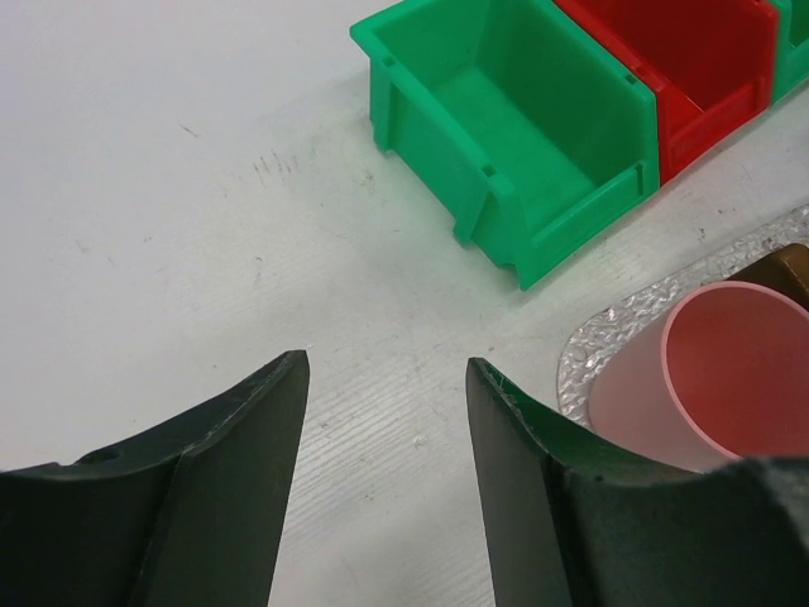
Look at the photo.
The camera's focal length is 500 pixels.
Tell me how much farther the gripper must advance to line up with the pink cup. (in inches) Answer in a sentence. The fingertips would come level with the pink cup after a forward move of 2.3in.
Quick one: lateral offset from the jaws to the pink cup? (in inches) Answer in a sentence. The sideways correction needed to align the end effector with the pink cup is 6.7in right.
